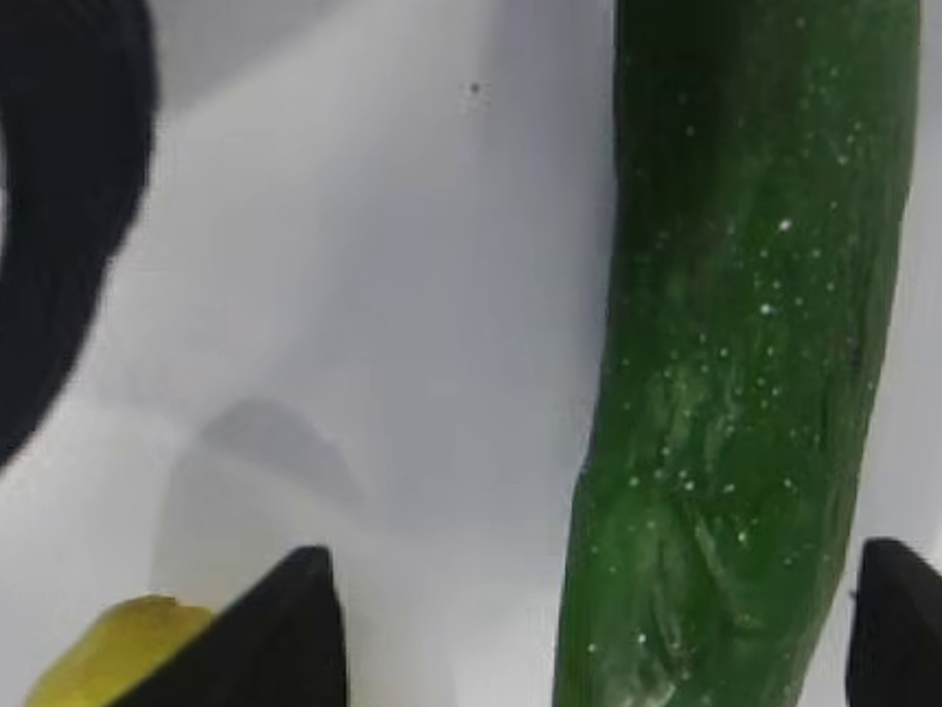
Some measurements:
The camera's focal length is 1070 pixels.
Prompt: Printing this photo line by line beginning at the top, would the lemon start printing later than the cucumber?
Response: yes

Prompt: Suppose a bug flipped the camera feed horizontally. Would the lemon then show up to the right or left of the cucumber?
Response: right

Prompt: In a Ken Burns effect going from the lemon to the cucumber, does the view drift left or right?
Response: right

